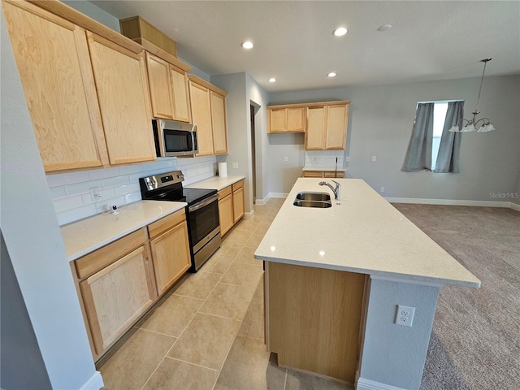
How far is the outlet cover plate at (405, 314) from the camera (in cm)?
103.2
